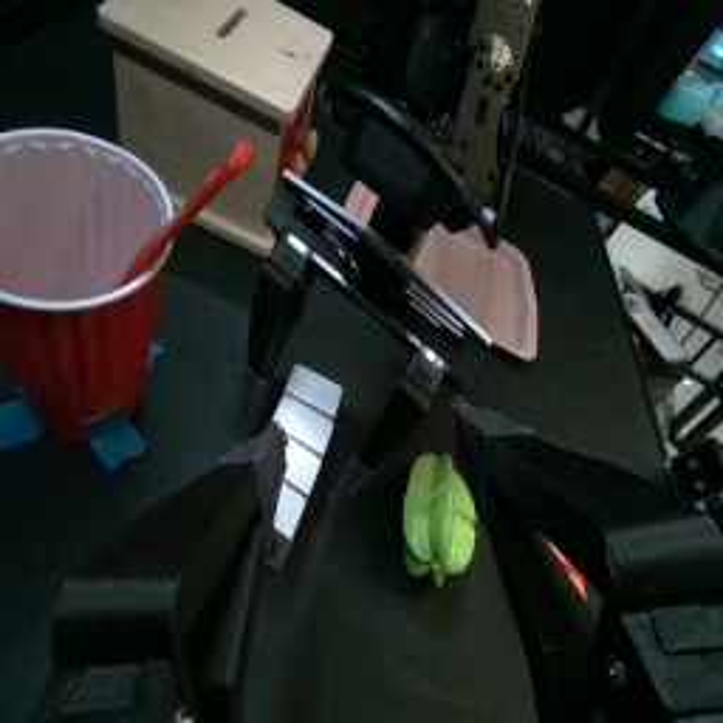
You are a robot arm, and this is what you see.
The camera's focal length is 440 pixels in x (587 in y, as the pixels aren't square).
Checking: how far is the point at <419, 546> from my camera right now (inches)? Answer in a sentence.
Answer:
The depth of the point at <419, 546> is 11.1 inches.
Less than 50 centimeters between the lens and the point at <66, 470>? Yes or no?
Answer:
yes
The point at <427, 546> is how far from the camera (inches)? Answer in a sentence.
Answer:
In this image, the depth of the point at <427, 546> is roughly 11.1 inches.
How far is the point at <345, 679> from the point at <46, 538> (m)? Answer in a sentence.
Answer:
The point at <345, 679> and the point at <46, 538> sit about 0.182 meters from each other.
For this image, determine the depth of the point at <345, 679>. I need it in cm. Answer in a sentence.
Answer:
The point at <345, 679> is at a depth of 25.9 centimeters.
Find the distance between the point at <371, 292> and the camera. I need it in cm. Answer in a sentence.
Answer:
The camera sees the point at <371, 292> at a depth of 25.3 centimeters.
